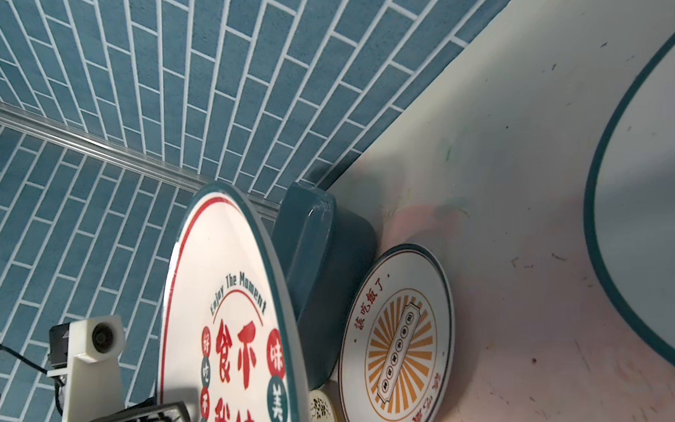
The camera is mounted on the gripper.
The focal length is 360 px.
Which is the more faraway one, the point at (664, 189) or the point at (568, 284)? Tell me briefly. -> The point at (568, 284) sits farther back.
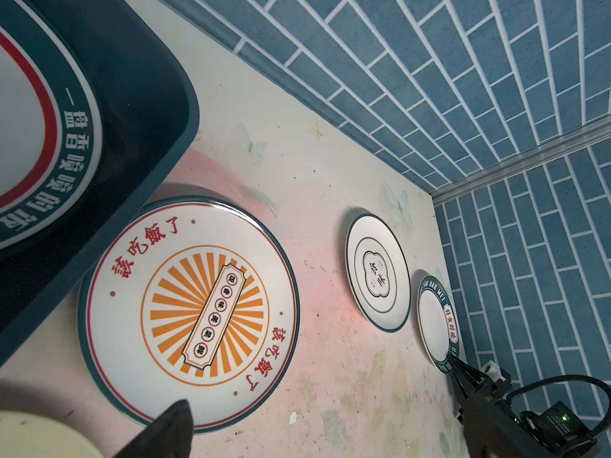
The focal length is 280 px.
Which is the more faraway one, the point at (103, 104) or the point at (174, 36)? Tell me briefly. -> The point at (174, 36) sits farther back.
